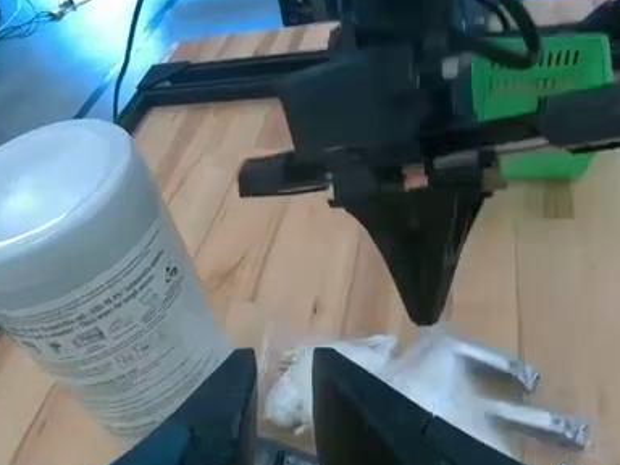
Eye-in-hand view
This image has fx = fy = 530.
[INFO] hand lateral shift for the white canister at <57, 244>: Left 9 cm
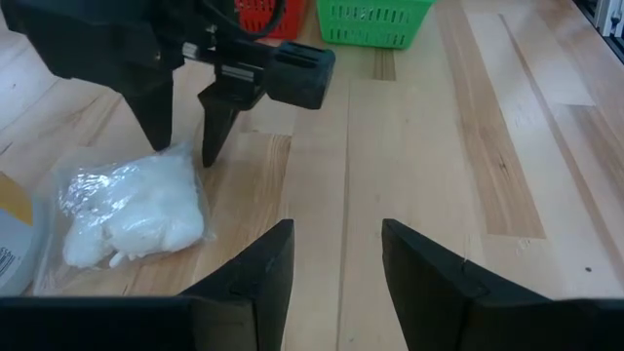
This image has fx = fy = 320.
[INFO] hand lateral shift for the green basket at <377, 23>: Right 5 cm
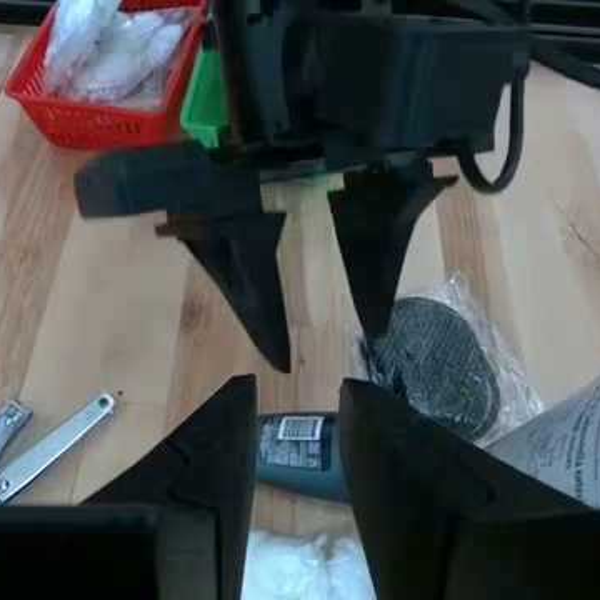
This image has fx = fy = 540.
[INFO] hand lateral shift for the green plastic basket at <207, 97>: Left 4 cm
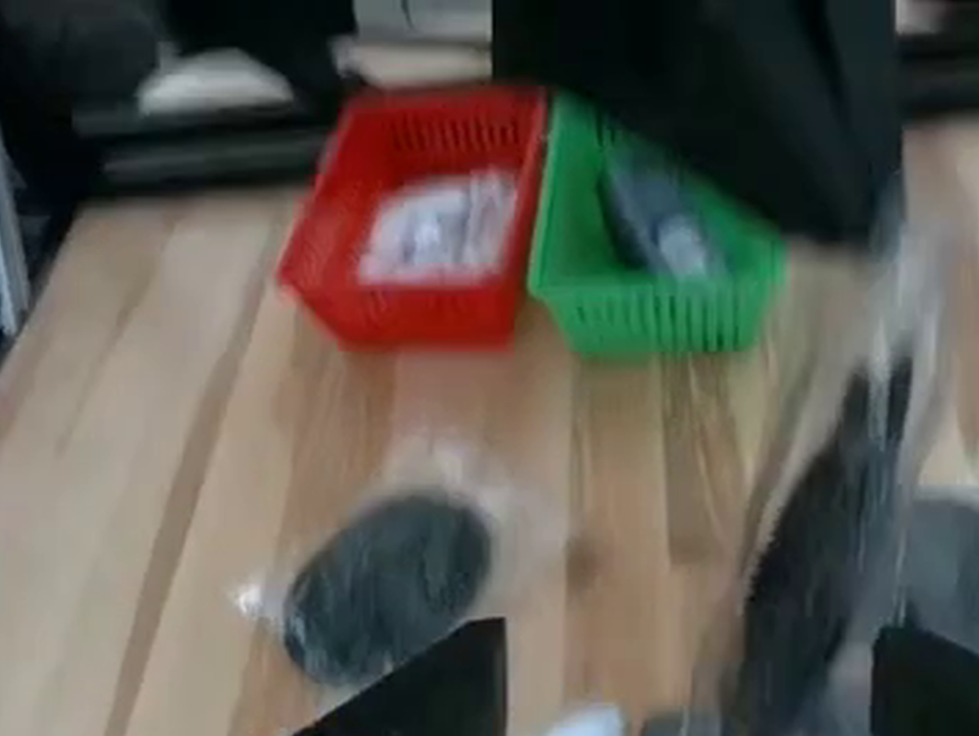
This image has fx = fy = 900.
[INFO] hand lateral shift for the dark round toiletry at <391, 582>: Left 10 cm
